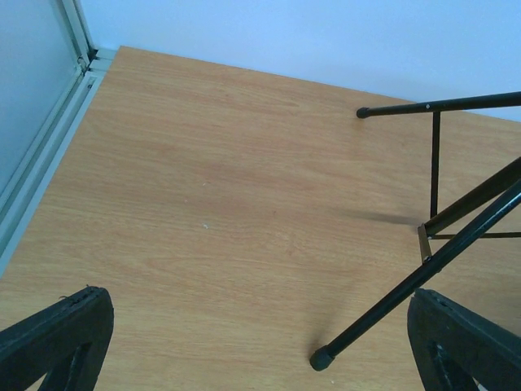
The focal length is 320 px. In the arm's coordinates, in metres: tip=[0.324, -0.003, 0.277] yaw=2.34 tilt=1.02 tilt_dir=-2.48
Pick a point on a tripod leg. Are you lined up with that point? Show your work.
Tripod leg: pixel (509, 199)
Going straight down, the gripper lands at: (212, 366)
Gap right in the picture ≈ 0.209 m
Gap up in the picture ≈ 0.108 m
Picture right, in the arm's axes = (cos(yaw), sin(yaw)) = (cos(2.34), sin(2.34)) = (-0.696, 0.718)
Picture up, in the arm's axes = (-sin(yaw), cos(yaw)) = (-0.718, -0.696)
Move = gap right × picture right + gap up × picture up = 0.209 × (-0.696, 0.718) + 0.108 × (-0.718, -0.696) = (-0.223, 0.075) m
New position = tip + move = (0.324, -0.003) + (-0.223, 0.075) = (0.101, 0.072) m
Length of the move = √((-0.223)² + 0.075²) = 0.235 m
Lined up (within 0.02 m)? 0.235 ≥ 0.02, so no
